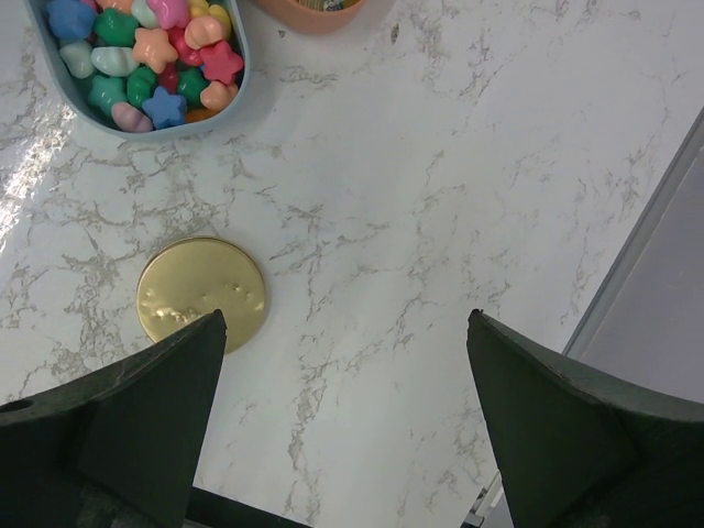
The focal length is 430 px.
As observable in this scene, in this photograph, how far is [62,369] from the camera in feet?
0.918

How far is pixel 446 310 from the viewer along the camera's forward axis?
35.1 cm

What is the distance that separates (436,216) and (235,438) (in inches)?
8.94

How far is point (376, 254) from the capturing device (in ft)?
1.074

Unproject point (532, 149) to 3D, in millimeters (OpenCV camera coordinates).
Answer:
(150, -95, 351)

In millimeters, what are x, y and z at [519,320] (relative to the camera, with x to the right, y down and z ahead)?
(148, 48, 373)

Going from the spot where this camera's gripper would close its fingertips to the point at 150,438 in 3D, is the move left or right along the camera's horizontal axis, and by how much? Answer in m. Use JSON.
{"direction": "left", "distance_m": 0.043}

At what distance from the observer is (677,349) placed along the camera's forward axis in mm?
370

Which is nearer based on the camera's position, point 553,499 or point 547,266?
point 553,499

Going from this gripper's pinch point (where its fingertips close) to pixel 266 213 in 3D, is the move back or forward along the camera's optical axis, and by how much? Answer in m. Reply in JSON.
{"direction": "forward", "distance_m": 0.152}

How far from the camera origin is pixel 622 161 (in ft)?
1.240

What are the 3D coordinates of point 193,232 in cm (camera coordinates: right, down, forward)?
(-10.6, -2.2, 28.9)

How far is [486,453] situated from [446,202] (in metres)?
0.229

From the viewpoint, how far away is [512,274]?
364 millimetres

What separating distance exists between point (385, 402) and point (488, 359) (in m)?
0.236

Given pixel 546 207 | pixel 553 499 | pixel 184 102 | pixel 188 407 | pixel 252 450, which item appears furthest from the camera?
pixel 546 207

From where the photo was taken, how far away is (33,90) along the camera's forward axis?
0.829 ft

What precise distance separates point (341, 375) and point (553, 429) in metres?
0.256

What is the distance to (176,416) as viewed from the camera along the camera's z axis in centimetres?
10.9

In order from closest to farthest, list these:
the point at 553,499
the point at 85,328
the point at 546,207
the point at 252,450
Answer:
the point at 553,499 < the point at 85,328 < the point at 252,450 < the point at 546,207

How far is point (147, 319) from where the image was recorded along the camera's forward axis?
11.12 inches

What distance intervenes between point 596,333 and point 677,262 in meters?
0.104

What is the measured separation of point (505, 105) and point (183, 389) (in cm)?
32.2

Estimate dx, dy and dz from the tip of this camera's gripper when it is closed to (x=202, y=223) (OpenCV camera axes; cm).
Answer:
(-9.7, -4.9, 14.1)

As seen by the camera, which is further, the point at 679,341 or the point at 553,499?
the point at 679,341

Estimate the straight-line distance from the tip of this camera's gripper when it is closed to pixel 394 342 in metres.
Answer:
0.201
